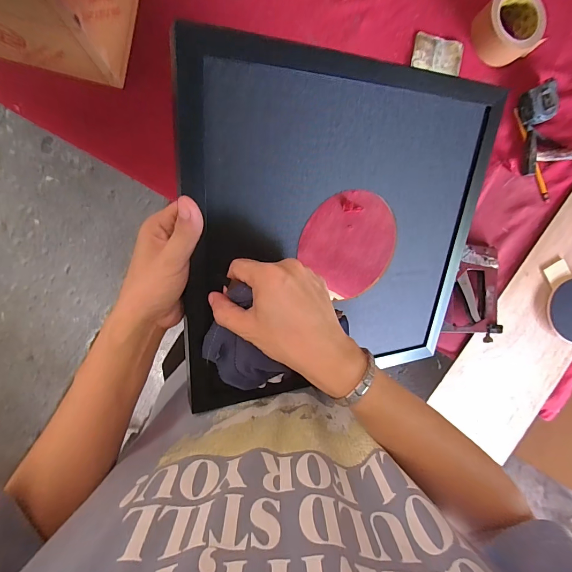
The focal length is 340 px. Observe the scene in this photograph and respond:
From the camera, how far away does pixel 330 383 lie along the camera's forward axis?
0.269 m

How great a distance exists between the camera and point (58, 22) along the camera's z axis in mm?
391

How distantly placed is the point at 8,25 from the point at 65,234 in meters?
0.937

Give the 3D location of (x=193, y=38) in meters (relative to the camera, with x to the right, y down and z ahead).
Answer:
(-0.065, -0.172, 0.235)

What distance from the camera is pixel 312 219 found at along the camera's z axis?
576 millimetres

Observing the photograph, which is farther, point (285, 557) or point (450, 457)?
point (450, 457)

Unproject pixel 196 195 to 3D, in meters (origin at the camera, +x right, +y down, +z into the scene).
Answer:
(-0.074, -0.075, 0.280)

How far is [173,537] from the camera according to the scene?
0.708 ft

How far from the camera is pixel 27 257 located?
120.7 cm

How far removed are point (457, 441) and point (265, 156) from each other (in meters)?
0.306

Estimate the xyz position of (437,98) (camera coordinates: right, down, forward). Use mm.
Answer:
(153, -189, 340)

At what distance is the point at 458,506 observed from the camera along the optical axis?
0.943ft

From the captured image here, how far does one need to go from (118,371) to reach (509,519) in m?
0.357

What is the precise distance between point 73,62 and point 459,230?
1.866 ft

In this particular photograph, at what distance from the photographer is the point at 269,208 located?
31.2 centimetres

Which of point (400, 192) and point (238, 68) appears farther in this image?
point (400, 192)

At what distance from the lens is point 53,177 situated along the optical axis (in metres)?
1.220

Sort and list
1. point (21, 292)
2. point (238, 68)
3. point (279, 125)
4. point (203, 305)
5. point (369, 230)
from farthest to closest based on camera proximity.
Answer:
point (21, 292) → point (369, 230) → point (203, 305) → point (279, 125) → point (238, 68)

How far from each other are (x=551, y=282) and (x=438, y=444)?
0.513m

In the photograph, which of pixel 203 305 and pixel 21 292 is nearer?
pixel 203 305

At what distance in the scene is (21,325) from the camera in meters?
1.220

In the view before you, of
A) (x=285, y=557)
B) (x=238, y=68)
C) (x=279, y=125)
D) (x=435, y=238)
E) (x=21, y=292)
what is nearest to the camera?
(x=285, y=557)

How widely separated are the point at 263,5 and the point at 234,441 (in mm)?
666
